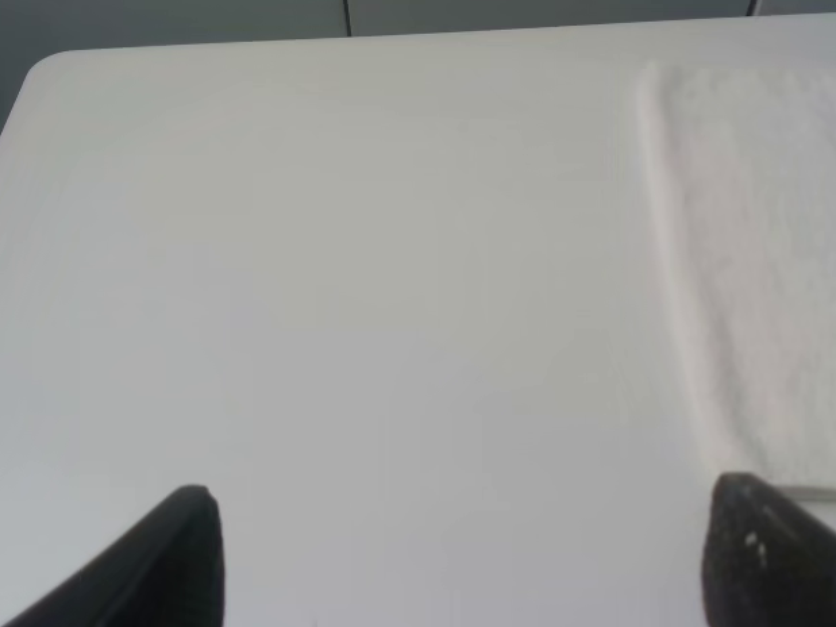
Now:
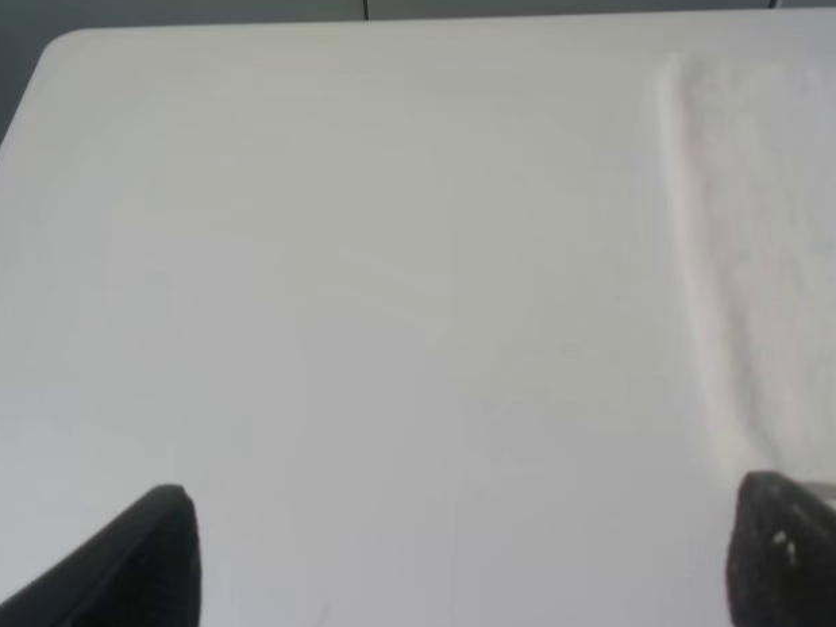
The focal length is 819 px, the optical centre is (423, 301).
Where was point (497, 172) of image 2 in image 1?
[481, 183]
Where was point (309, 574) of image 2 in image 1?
[297, 589]
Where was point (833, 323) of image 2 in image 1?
[816, 327]
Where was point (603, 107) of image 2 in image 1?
[584, 117]
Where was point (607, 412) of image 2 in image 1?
[592, 420]
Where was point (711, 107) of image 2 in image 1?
[691, 115]
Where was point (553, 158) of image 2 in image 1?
[535, 169]
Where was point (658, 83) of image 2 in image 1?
[639, 92]
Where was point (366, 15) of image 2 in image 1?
[349, 31]
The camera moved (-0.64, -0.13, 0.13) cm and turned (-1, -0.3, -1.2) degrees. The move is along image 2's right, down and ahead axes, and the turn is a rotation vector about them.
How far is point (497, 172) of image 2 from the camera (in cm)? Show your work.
In image 1: (481, 183)
Lens distortion: small
Without the rotation = (481, 183) rotated by (1, 0.3, 1.2) degrees = (488, 170)
Shift in x = 488 - 497 = -9 px, too small to triangulate
Depth ≈ 53.6 cm
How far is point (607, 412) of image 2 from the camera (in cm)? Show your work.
In image 1: (592, 420)
Lens distortion: small
Without the rotation = (592, 420) rotated by (1, 0.3, 1.2) degrees = (594, 409)
Shift in x = 594 - 607 = -13 px
Pixels from centre = 594 - 423 = 171 px
Depth = (focal length × move right - pixels from centre × move ahead) / shift = (819 × (-0.64) - 171 × 0.13) / (-13) = (-524.16 - 22.23) / (-13) = -546.39 / (-13) = 42.0 cm
